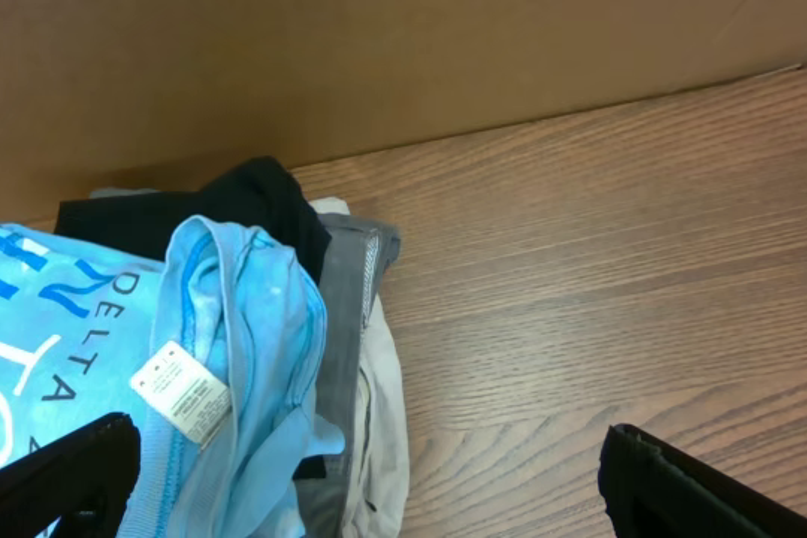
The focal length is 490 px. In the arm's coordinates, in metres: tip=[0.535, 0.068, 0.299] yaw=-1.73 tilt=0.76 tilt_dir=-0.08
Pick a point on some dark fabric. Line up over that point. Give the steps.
Dark fabric: pixel (253, 196)
Where the gripper would land: (395, 426)
Offset right in the image ≈ -0.086 m
Offset up in the image ≈ 0.137 m
Image right, in the arm's axes = (cos(yaw), sin(yaw)) = (cos(-1.73), sin(-1.73)) = (-0.159, -0.987)
Image up, in the arm's axes = (-sin(yaw), cos(yaw)) = (0.987, -0.159)
Move = offset right * image right + offset up * image up = -0.086 * (-0.159, -0.987) + 0.137 * (0.987, -0.159) = (0.149, 0.063) m
Goal = tip + move = (0.535, 0.068) + (0.149, 0.063) = (0.684, 0.131) m
Distance to move = sqrt(0.149^2 + 0.063^2) = 0.162 m
Lined up already (within 0.02 m)? 0.162 >= 0.02, so no
